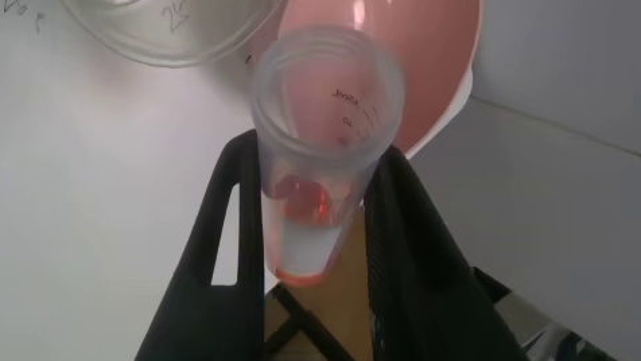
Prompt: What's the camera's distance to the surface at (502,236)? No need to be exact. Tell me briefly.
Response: Roughly 61 cm.

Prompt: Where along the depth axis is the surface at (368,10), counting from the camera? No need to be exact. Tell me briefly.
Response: Roughly 29 cm.

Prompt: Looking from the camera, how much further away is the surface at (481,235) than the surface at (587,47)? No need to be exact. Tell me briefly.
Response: Looks like 34 cm.

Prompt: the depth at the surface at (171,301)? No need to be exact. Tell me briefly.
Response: Somewhere near 8 cm.

